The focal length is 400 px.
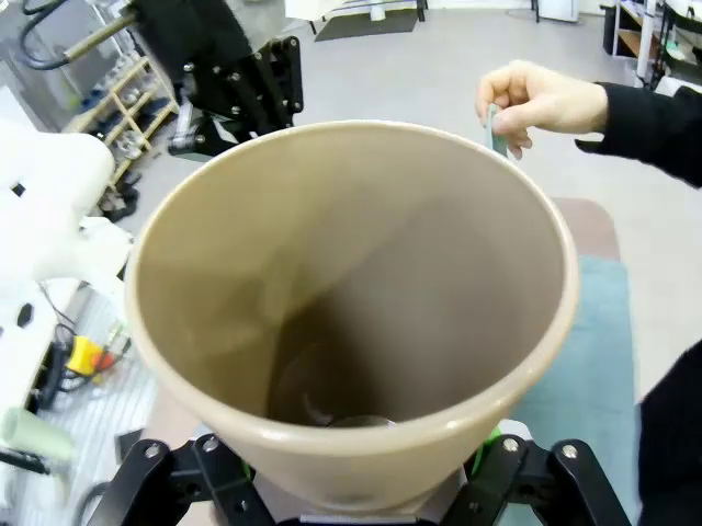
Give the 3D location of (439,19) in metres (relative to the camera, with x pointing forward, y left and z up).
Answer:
(2.906, -0.717, 2.198)

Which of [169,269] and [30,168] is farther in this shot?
[30,168]

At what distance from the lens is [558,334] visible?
0.057 m

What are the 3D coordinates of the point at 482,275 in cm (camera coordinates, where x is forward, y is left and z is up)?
(10.7, -3.5, -0.1)

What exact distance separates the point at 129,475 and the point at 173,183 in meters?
2.716

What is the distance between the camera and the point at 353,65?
2.689m

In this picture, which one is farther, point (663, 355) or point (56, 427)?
point (663, 355)

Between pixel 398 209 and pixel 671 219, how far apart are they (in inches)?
74.49

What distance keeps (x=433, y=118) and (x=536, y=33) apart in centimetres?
143.5

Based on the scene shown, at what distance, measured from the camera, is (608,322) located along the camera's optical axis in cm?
39.6

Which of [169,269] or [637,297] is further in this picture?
[637,297]

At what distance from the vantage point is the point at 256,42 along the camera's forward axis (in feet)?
0.584

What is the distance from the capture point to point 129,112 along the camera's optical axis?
8.370ft

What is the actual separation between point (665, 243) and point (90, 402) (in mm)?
2022

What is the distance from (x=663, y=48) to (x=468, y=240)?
8.144 ft

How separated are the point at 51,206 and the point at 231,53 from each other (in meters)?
0.445

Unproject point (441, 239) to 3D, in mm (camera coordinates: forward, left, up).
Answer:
(114, -25, 10)

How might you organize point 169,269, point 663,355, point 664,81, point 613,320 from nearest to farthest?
point 169,269
point 613,320
point 663,355
point 664,81

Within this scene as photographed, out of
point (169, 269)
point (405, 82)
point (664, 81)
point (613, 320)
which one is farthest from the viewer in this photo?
point (405, 82)

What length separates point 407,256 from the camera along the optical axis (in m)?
0.124

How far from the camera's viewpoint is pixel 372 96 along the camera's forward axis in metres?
2.363

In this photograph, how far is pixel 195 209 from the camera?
93 millimetres

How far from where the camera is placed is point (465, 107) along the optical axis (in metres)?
2.087
